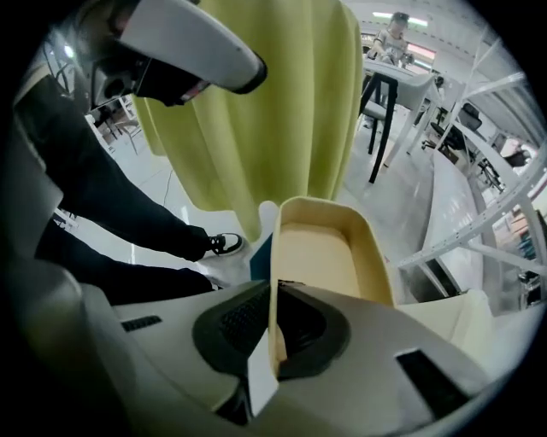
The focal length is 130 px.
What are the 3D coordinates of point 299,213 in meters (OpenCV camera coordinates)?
(0.030, -0.002, 0.155)

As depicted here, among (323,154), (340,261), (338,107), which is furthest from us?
(323,154)

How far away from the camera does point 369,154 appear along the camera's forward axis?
95.2cm

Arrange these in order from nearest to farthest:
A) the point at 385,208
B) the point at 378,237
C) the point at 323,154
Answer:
the point at 323,154 < the point at 378,237 < the point at 385,208

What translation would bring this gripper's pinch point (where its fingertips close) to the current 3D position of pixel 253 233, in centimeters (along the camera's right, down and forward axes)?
(-6.6, 0.8, 32.3)

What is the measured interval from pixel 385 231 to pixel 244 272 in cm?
74.3

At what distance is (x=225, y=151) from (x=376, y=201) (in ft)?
2.810

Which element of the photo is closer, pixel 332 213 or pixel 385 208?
pixel 332 213

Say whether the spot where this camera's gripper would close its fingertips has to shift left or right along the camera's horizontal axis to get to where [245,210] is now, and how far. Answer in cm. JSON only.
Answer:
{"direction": "left", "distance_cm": 6.9}

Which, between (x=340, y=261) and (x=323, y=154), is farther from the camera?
(x=323, y=154)

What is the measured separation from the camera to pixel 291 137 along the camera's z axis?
188 mm

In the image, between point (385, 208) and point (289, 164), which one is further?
point (385, 208)

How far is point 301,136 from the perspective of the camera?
0.184 meters

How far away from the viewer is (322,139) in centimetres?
25.0

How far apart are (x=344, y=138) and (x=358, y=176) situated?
700 mm

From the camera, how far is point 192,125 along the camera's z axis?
0.167 metres

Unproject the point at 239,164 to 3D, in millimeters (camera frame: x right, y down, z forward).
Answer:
(-69, -101, 238)

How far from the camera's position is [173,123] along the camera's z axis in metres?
0.156

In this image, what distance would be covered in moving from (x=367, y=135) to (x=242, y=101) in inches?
67.63

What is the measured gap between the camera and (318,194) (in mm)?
377

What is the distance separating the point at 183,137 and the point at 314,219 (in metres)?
0.261

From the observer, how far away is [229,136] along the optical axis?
0.184 meters

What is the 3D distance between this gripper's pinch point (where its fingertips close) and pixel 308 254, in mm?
62

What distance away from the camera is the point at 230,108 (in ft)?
0.524

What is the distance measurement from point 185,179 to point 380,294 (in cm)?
39.6

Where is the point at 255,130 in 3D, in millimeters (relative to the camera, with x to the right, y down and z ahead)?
(-35, -151, 203)

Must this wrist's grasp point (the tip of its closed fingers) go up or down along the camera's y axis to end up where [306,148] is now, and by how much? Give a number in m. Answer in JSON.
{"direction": "up", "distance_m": 0.169}
